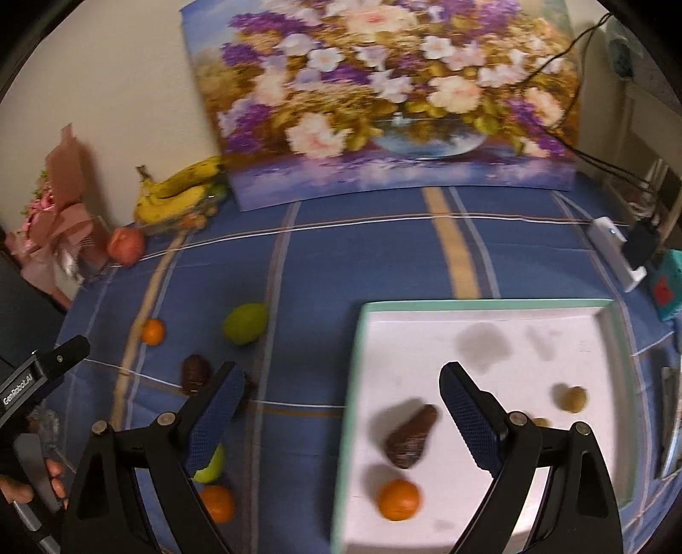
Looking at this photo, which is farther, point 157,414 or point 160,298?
point 160,298

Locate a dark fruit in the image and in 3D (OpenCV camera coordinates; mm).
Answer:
[411, 437], at (51, 103, 161)

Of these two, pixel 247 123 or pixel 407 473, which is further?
pixel 247 123

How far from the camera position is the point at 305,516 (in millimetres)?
157

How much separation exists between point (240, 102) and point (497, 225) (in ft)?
1.27

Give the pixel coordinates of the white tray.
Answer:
(608, 337)

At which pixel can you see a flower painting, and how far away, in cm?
[384,98], 26.8 cm

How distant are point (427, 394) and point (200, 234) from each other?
0.41m

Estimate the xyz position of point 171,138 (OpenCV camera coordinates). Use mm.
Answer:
(-321, -294, 355)

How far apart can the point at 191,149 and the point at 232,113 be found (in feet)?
0.53

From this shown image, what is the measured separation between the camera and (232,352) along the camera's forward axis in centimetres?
25.8

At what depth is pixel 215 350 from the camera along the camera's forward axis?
262 mm

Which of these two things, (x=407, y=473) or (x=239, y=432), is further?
(x=239, y=432)

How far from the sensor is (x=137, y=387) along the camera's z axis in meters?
0.25

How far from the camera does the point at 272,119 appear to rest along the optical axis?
295mm

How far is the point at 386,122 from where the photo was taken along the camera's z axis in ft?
0.95

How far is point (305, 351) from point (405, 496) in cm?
15.8

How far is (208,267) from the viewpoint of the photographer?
1.107 feet

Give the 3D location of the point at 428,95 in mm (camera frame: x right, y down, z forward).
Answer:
(116, -258, 256)

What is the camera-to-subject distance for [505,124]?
0.850 ft

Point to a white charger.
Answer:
(614, 252)
